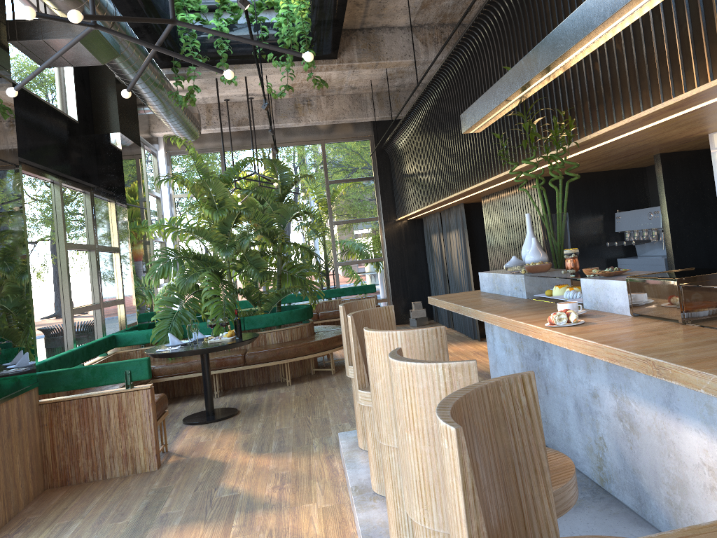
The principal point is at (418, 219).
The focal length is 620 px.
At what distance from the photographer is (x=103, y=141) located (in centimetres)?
760

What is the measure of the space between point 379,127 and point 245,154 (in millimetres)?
2665

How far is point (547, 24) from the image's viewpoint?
4616mm

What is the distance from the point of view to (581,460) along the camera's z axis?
3343 mm

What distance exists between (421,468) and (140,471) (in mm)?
3758

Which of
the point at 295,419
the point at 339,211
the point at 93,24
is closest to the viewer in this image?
the point at 93,24

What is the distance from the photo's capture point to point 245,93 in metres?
10.8

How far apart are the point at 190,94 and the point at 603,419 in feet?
19.3

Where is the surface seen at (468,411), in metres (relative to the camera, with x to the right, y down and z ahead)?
(0.11, 0.42, 1.35)

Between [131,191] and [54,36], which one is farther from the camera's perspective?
[131,191]

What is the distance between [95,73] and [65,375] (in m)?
4.40

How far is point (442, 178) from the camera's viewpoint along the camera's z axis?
8.33m

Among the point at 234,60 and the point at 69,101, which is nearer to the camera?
the point at 69,101

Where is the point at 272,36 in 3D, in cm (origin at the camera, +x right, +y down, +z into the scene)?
(-181, -227, 773)

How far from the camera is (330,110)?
1154cm

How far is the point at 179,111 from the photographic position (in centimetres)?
818

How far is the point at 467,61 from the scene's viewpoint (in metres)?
6.60

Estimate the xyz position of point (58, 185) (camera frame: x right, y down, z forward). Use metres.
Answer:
(-3.77, -0.36, 6.52)

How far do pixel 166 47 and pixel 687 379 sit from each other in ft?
22.8

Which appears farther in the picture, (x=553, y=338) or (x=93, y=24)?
(x=93, y=24)

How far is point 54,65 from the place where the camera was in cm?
528

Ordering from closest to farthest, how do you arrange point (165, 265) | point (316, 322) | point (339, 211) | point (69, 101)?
point (69, 101) → point (165, 265) → point (316, 322) → point (339, 211)

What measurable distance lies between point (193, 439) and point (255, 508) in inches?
78.4
